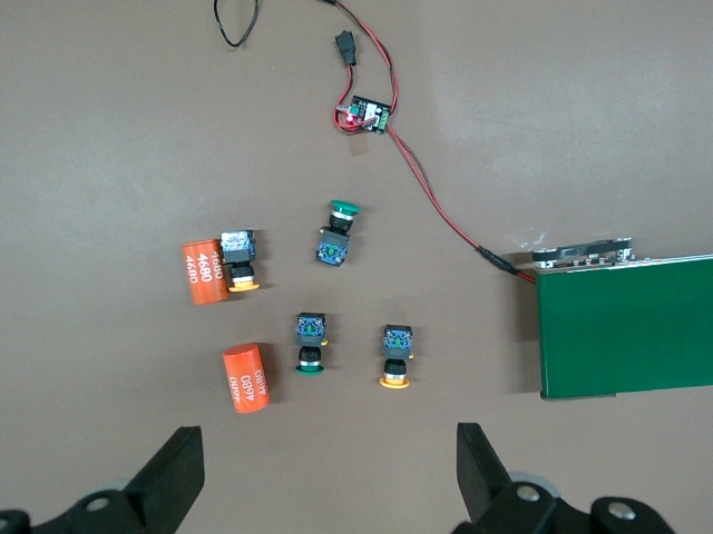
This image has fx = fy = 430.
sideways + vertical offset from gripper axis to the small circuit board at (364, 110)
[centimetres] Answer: Move 1.6 cm right and 22.7 cm up.
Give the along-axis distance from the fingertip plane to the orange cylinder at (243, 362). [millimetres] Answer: 382 mm more.
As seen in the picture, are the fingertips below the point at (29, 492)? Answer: No.
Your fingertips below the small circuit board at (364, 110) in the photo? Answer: Yes.
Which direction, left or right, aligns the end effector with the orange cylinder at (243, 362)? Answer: The orange cylinder at (243, 362)? left.
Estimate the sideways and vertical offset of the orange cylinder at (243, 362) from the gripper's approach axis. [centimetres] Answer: It's 14.0 cm left and 8.7 cm down.
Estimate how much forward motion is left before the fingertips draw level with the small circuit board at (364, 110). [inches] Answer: Around 15.1 in forward.
